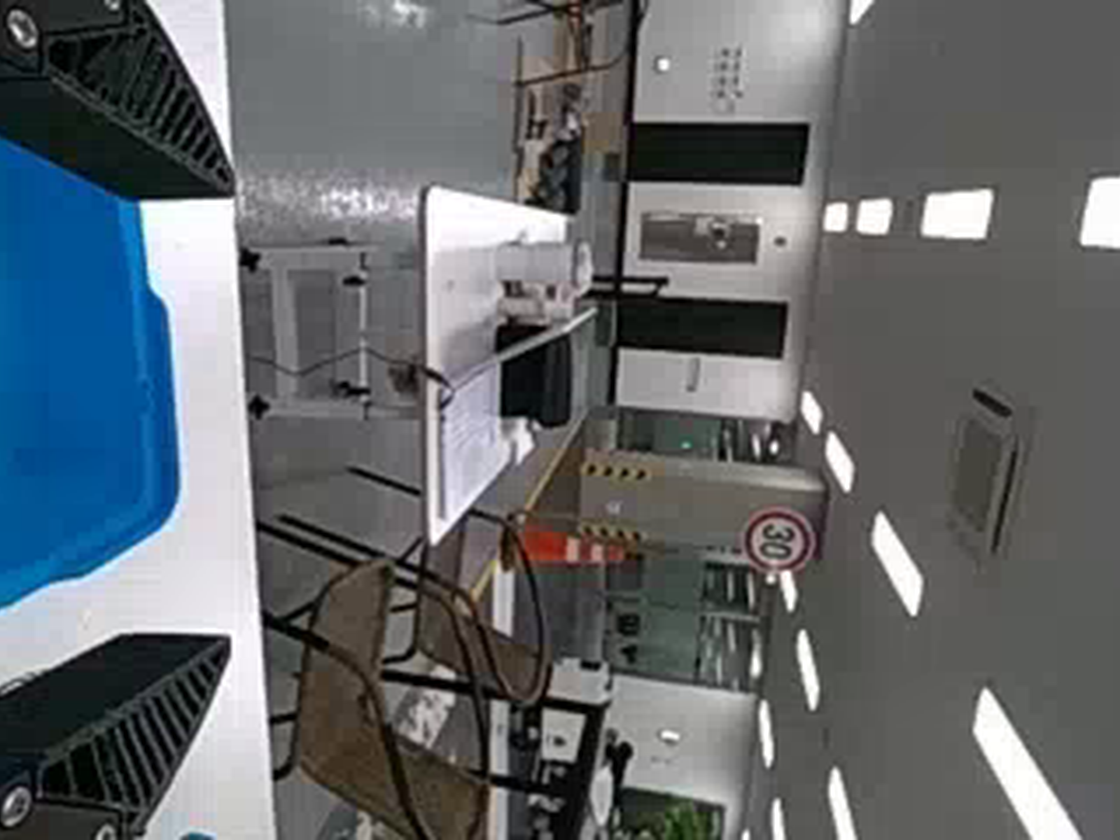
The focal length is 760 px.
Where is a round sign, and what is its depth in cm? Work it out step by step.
Pixel: (782, 540)
Edge pixels: (743, 540), (817, 540)
Size in the image = 817 - 743 = 74 px
Physical size ≈ 46.9 cm
Distance = focal length × physical size / size in the image = 760 × 46.9 / 74 = 481.7 cm
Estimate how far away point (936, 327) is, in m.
5.16
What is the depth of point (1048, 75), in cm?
380.5
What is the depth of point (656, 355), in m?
10.66
